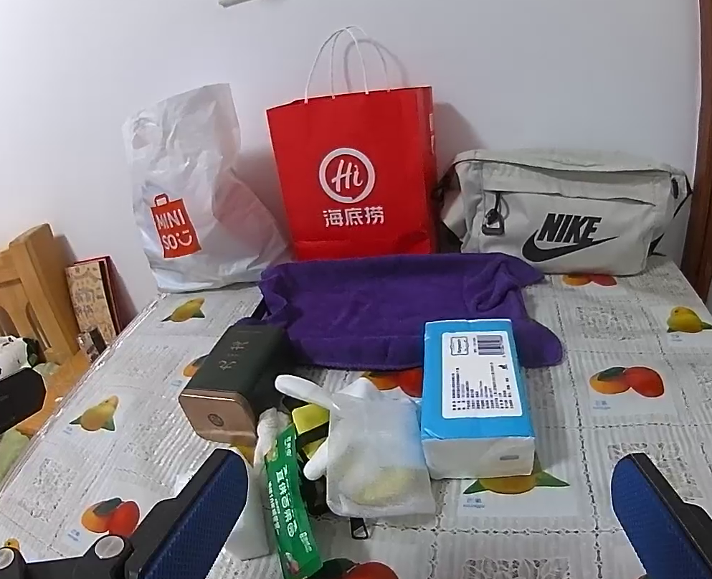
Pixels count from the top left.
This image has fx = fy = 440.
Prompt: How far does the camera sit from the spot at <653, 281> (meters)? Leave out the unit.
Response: 0.562

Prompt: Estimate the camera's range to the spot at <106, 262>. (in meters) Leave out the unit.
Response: 0.980

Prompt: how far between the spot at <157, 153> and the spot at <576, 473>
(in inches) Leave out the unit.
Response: 26.9

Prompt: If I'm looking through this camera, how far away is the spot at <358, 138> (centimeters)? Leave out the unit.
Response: 61.4

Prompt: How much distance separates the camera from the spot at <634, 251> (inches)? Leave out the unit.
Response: 22.2

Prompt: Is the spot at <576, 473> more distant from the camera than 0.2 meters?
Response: Yes.

